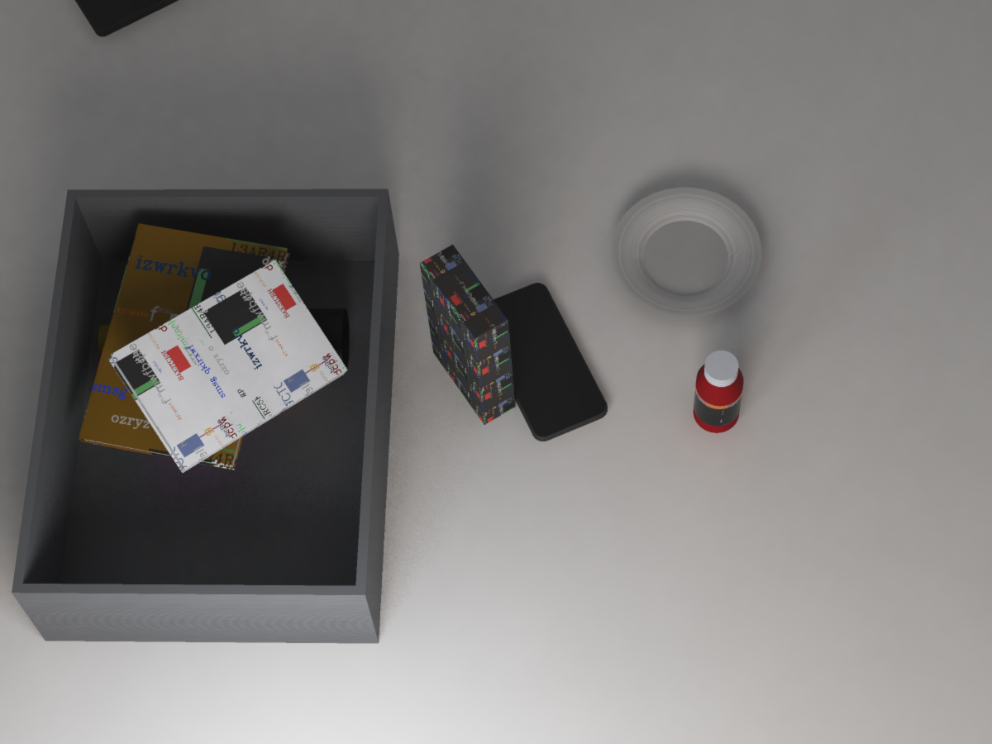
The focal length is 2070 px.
Q: Any idea how wide the book seen at x=227, y=365 is? Tell me briefly.
A: About 0.12m across.
Q: Does the width of the phone seen at x=548, y=366 exceed 0.038m? Reply YES or NO.
A: YES.
Q: Width across the bottle seen at x=718, y=393, please. Tell me briefly.
A: 0.04m
Q: Compute the norm of the vector from the phone seen at x=548, y=366 to the bottle seen at x=718, y=393. Tell me briefly.
A: Just about 0.18m.
